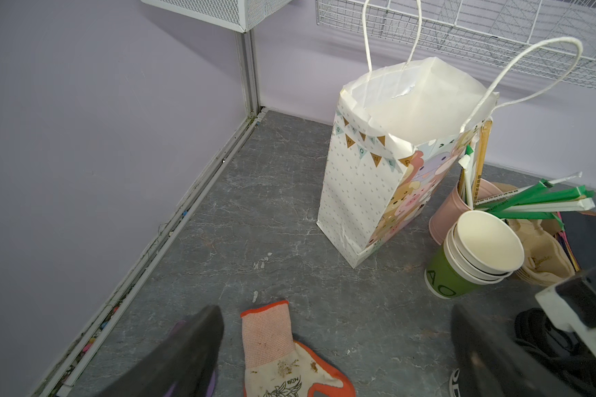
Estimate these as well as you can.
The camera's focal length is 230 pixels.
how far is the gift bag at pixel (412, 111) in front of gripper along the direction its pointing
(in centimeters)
37.8 cm

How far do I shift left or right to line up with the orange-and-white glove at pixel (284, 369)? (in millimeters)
59 mm to the left

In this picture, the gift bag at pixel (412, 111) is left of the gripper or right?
right

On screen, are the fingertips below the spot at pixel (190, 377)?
no

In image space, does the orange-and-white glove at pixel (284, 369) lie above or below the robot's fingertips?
below

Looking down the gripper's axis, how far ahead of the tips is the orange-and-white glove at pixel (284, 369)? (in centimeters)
10.6 cm

